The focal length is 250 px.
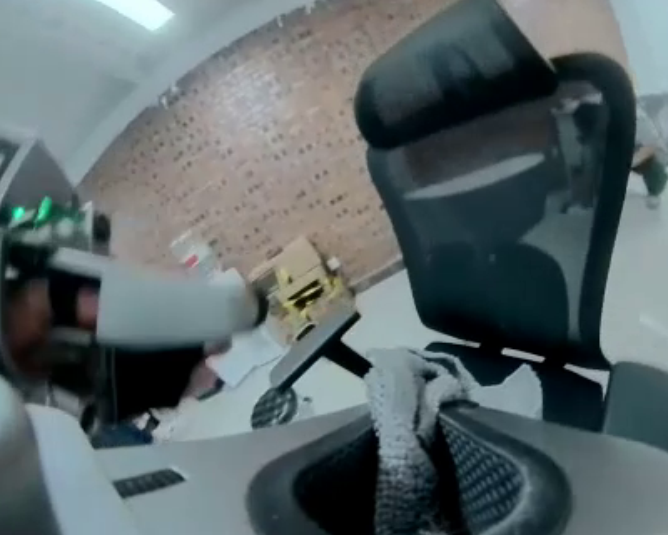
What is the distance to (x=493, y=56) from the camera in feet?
0.740

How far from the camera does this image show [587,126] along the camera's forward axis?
193mm

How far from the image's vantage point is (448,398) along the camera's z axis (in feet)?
0.286

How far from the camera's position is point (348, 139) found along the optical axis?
2005mm

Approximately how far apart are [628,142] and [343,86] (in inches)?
85.78

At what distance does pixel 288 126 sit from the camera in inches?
78.70

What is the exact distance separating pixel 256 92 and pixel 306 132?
54.0 centimetres

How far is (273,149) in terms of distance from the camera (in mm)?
2068

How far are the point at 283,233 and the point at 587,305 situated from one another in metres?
2.233

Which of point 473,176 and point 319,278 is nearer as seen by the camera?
point 473,176

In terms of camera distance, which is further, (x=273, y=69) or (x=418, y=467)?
(x=273, y=69)

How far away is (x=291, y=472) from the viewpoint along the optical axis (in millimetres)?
59

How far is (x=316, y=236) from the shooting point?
2.303 meters

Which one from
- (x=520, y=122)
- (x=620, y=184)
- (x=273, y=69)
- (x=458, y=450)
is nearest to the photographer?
(x=458, y=450)

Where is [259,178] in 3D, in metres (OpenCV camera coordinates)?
(-0.646, -0.742, 2.152)

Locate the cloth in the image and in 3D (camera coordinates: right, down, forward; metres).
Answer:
(396,482), at (0.018, 0.079, 0.073)

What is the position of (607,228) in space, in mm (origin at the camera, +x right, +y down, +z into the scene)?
(369, -62, 215)

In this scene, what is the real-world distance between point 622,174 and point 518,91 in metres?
0.181
